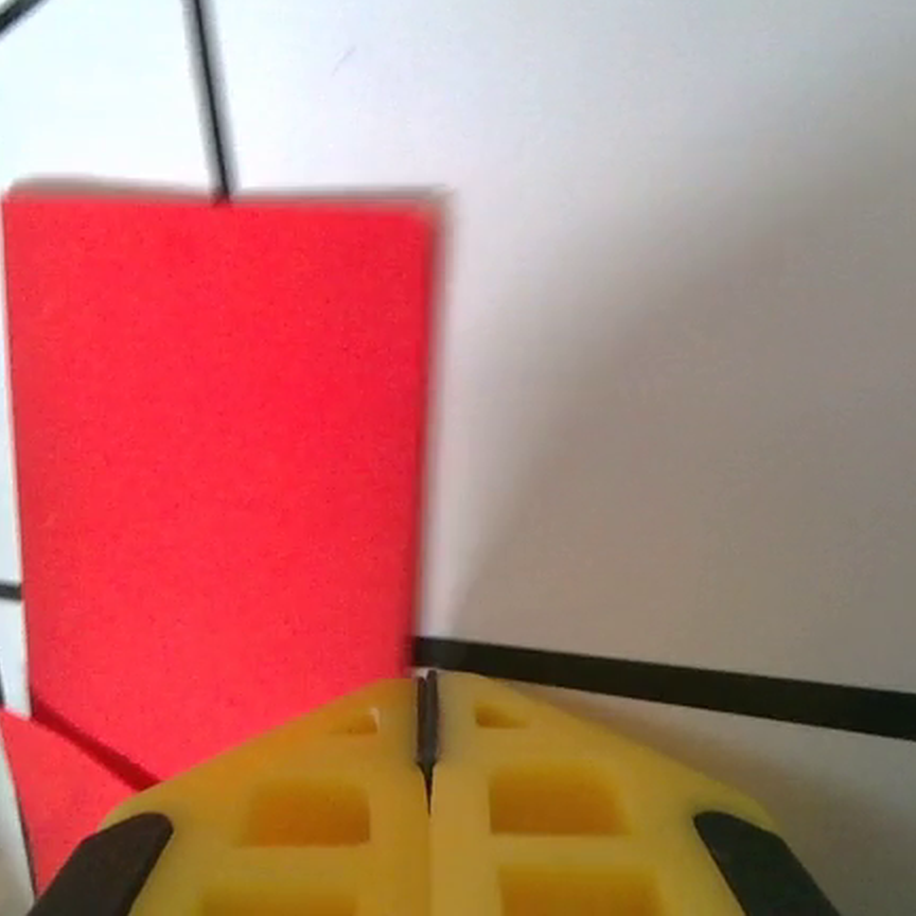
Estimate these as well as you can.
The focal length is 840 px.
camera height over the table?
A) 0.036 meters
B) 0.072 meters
B
